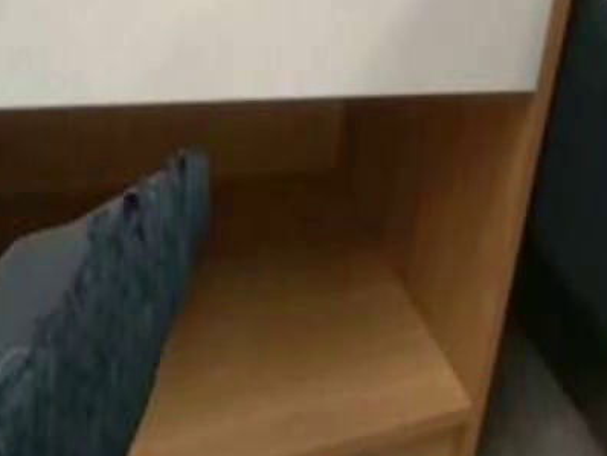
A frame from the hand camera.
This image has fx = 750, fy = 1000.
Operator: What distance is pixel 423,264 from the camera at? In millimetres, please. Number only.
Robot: 651
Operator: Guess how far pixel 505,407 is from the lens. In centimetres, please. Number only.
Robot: 69.1
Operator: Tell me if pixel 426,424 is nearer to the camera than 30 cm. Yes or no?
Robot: No.
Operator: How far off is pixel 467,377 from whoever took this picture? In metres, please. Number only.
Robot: 0.596
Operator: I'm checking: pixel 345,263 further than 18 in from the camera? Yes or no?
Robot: Yes.
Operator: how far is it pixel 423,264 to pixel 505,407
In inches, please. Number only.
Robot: 5.5
